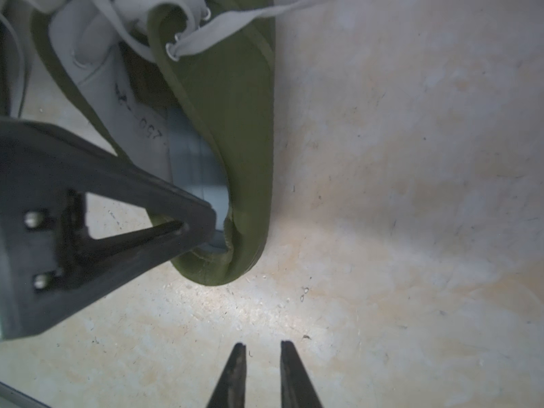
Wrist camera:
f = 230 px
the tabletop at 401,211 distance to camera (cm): 16
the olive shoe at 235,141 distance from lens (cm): 14
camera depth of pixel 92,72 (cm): 13
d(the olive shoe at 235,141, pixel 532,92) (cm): 18
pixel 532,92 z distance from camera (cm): 15
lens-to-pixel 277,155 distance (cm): 18
